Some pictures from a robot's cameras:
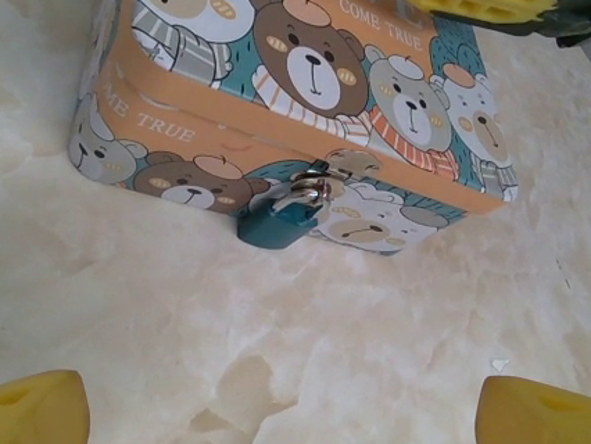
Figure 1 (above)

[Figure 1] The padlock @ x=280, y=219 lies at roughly 0.218 m from the camera.
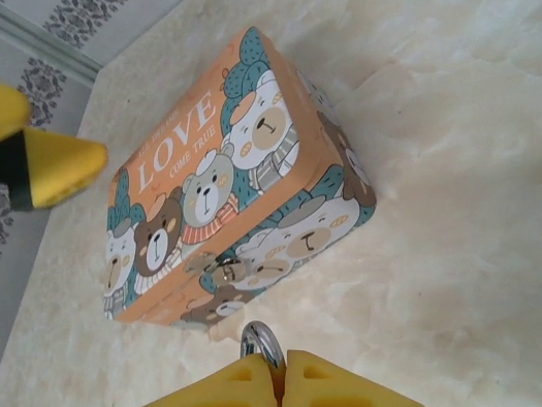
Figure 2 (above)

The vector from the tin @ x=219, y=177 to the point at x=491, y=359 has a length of 0.153 m.
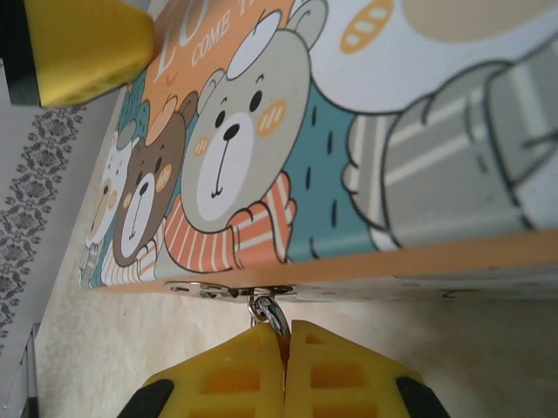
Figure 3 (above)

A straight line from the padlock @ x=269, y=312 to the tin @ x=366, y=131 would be 0.061 m long.
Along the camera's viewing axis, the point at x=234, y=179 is 0.063 m out.
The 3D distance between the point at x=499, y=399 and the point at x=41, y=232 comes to 0.738 m.
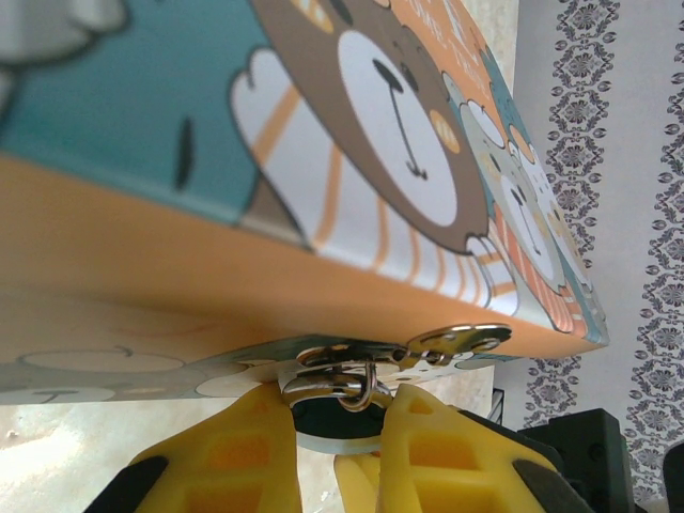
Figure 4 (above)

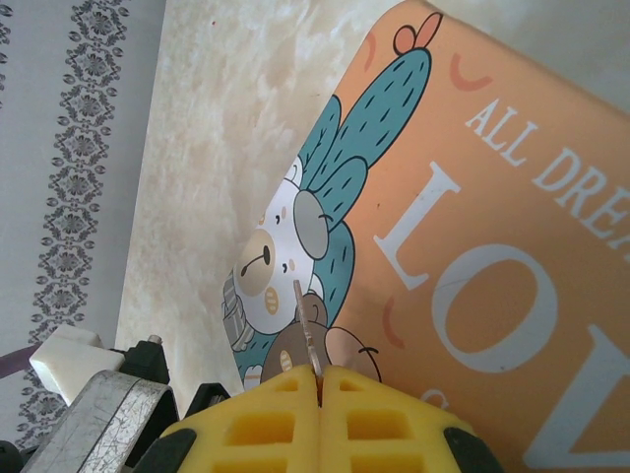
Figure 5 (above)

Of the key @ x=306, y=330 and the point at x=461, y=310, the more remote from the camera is the key @ x=306, y=330.
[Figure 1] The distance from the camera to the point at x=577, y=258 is 0.400 m.
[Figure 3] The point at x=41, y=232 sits 0.630 m from the camera.
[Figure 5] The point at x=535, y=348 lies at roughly 0.063 m from the camera.
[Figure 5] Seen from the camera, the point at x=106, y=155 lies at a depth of 0.598 m.
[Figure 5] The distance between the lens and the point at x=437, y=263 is 0.080 m.
